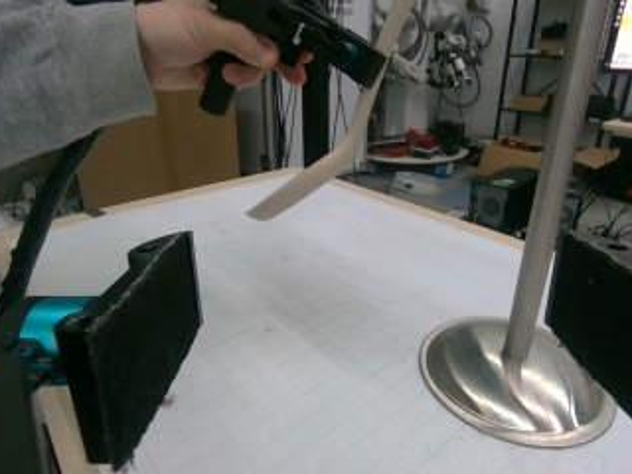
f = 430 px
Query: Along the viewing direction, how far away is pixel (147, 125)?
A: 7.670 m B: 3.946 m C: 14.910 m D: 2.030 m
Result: D: 2.030 m
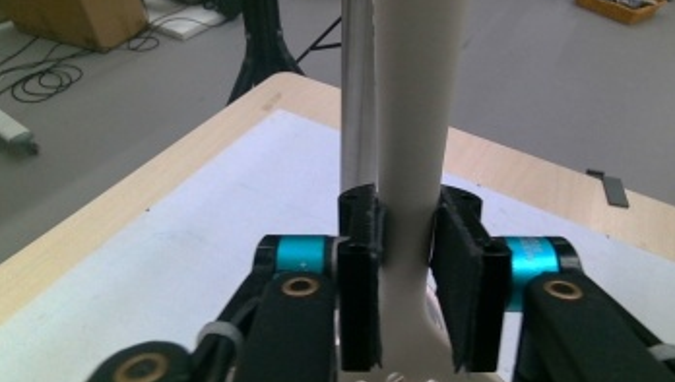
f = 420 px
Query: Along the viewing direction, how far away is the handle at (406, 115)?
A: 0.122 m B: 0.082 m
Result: B: 0.082 m
